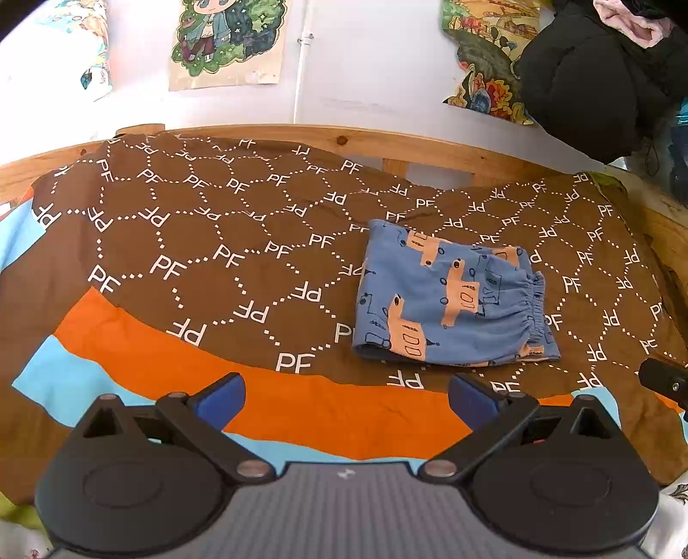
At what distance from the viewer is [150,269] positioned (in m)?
0.272

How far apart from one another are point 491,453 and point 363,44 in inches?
27.98

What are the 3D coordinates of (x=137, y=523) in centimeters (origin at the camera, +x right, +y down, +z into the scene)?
(-3.6, 3.9, 3.5)

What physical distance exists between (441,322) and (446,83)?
21.67 inches

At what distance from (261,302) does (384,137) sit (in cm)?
41.5

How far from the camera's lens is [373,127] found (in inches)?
23.31

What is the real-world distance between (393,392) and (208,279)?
0.691ft

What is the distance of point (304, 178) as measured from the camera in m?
0.495

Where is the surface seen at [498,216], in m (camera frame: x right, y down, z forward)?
(0.260, -0.139, 0.496)

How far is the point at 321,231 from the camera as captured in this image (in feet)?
1.465

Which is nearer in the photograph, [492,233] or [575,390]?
[575,390]

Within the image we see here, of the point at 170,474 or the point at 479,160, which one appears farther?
the point at 479,160

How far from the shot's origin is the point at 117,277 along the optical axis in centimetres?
24.4

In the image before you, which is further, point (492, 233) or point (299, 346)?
point (492, 233)

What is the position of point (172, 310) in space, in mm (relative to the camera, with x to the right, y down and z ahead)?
(-163, 12, 262)

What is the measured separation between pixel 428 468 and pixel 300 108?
2.202ft

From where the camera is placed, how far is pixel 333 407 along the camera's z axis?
0.756ft

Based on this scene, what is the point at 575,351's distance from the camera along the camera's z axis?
30.0cm

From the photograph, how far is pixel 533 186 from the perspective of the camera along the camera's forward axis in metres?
0.528

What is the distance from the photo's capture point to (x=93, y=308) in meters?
0.210

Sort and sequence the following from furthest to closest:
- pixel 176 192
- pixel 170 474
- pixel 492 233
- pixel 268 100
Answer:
pixel 268 100 → pixel 492 233 → pixel 176 192 → pixel 170 474

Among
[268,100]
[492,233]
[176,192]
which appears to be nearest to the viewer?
[176,192]

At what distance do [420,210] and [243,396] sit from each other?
0.456m
